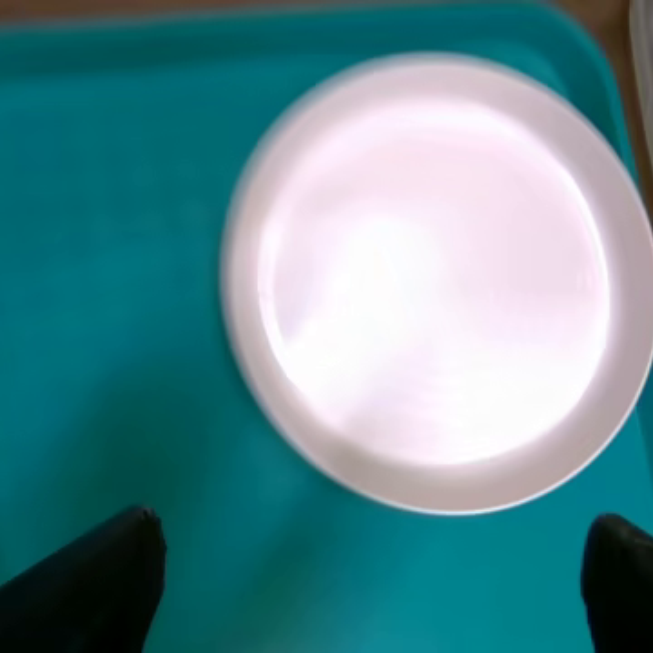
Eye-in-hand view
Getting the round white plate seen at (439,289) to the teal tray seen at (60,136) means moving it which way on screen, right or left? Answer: left
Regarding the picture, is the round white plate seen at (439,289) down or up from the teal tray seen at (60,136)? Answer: down
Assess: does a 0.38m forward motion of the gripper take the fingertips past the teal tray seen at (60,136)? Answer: yes
